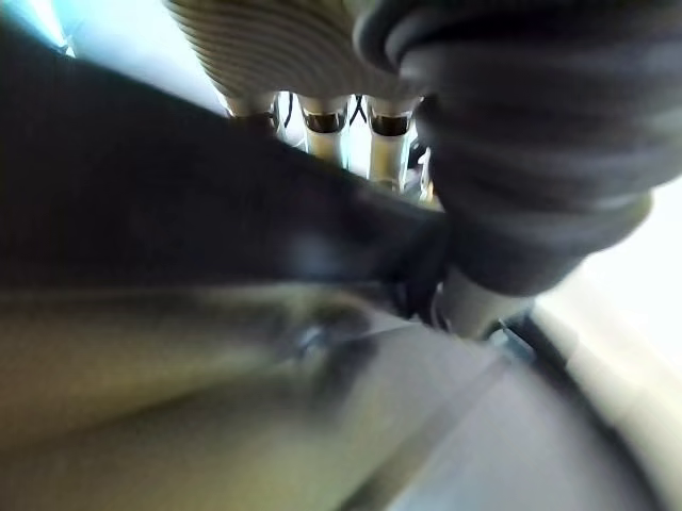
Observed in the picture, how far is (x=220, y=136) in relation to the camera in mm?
67

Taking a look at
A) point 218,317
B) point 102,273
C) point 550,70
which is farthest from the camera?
point 218,317

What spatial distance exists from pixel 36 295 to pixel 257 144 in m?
0.05

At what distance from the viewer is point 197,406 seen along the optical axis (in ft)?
0.29

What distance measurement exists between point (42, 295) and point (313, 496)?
0.08 meters

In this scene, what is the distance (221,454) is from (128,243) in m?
0.06

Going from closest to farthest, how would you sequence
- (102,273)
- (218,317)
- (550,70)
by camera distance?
(550,70) < (102,273) < (218,317)

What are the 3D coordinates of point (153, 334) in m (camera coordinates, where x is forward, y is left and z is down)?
(0.079, 0.046, 0.014)

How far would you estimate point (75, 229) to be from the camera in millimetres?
64

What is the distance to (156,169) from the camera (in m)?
0.07

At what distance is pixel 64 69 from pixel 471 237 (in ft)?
0.27

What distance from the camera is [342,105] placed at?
4.63 inches

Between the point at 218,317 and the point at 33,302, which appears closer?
the point at 33,302

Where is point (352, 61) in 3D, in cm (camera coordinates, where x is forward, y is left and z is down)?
(7.5, -0.1, -4.8)

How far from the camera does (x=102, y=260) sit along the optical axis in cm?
6.9

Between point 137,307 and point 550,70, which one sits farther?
point 137,307

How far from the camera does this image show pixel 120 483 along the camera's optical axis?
0.222 ft

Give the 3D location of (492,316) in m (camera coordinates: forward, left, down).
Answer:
(0.110, -0.048, 0.014)

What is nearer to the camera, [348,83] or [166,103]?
[166,103]

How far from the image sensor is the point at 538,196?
0.06 metres

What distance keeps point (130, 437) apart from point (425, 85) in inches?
3.67

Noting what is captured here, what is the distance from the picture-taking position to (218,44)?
2.91 inches

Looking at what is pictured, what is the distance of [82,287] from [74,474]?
0.118ft
